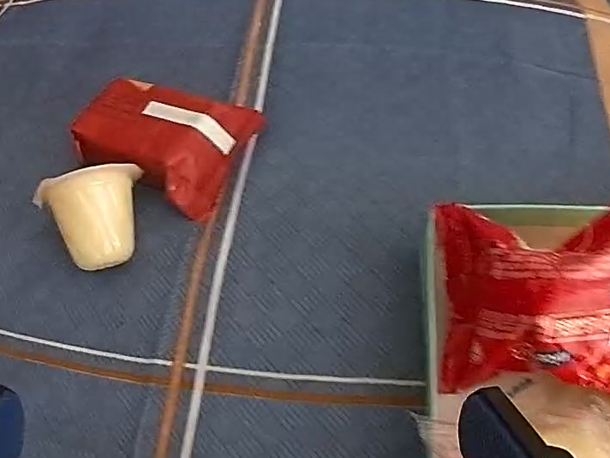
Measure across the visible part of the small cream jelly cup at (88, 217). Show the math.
Actual size ≈ 4.4 cm
Edges: (88, 166), (88, 271)
Size in the image = 271 − 166 = 105 px
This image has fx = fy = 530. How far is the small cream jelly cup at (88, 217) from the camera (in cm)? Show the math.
Depth = focal length × actual size / size in the image = 530 × 4.4 / 105 = 22.2 cm
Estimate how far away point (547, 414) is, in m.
0.140
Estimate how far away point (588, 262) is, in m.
0.133
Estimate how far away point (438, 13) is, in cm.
26.9
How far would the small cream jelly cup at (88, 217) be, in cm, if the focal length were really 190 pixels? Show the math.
Depth = focal length × actual size / size in the image = 190 × 4.4 / 105 = 8.0 cm
